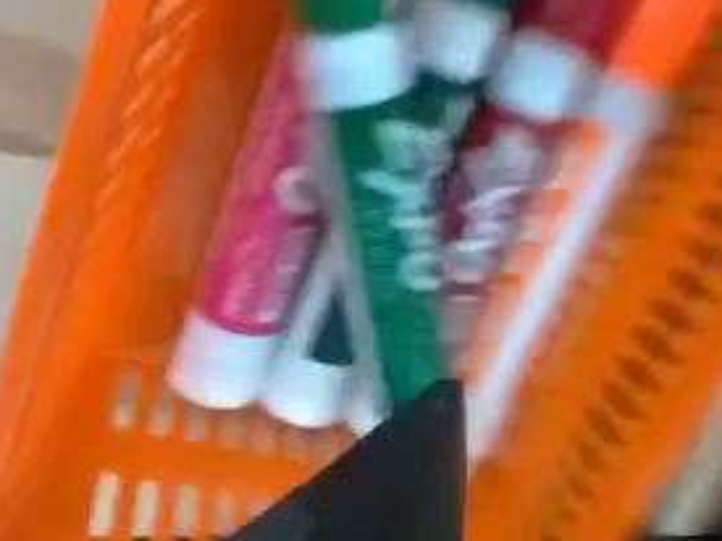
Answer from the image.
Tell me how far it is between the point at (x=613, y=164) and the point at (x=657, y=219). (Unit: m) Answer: 0.017
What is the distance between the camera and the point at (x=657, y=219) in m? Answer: 0.169
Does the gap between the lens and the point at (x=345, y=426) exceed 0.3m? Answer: No.
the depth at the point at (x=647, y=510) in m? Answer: 0.175
